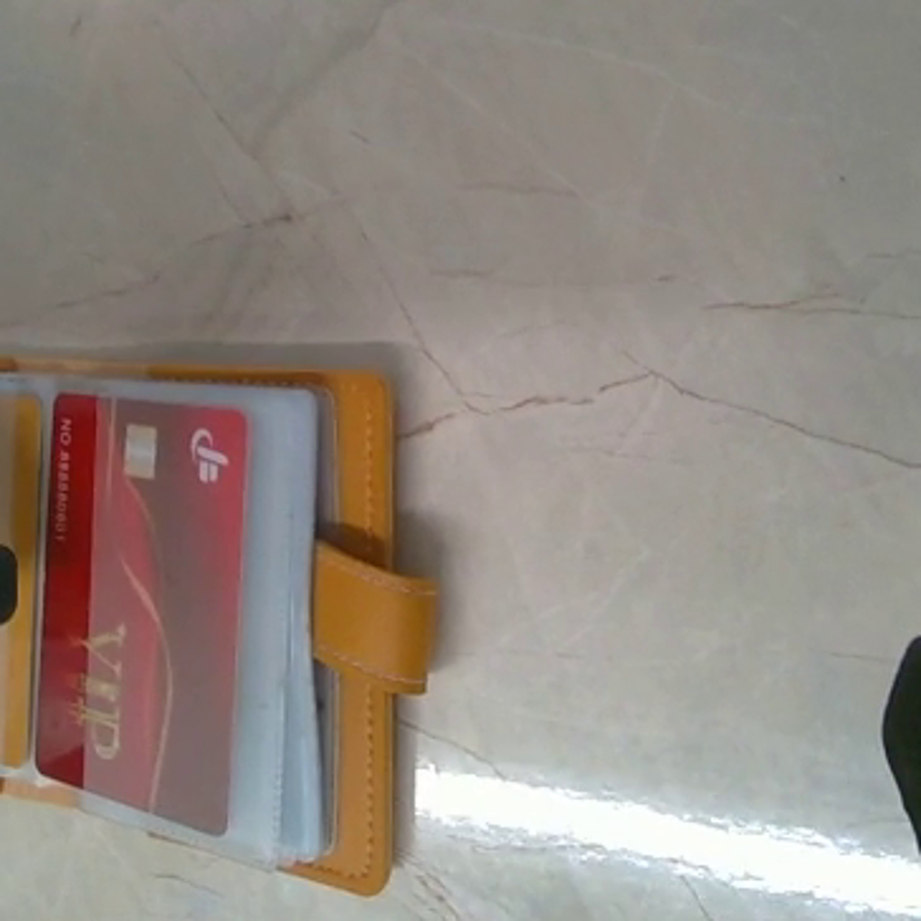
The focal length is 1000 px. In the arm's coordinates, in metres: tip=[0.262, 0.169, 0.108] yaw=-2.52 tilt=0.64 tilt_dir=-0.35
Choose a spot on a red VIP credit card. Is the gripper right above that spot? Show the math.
Red VIP credit card: at (148, 479)
Going straight down, the gripper lands at: (617, 550)
Offset right in the picture ≈ -0.096 m
Offset up in the picture ≈ 0.012 m
Picture right, in the arm's axes = (cos(yaw), sin(yaw)) = (cos(-2.52), sin(-2.52)) = (-0.813, -0.582)
Picture up, in the arm's axes = (-sin(yaw), cos(yaw)) = (0.582, -0.813)
Move = offset right * picture right + offset up * picture up = -0.096 * (-0.813, -0.582) + 0.012 * (0.582, -0.813) = (0.085, 0.046) m
Target = tip + move = (0.262, 0.169) + (0.085, 0.046) = (0.347, 0.215) m
Distance to move = sqrt(0.085^2 + 0.046^2) = 0.097 m
Lined up (within 0.02 m)? 0.097 >= 0.02, so no
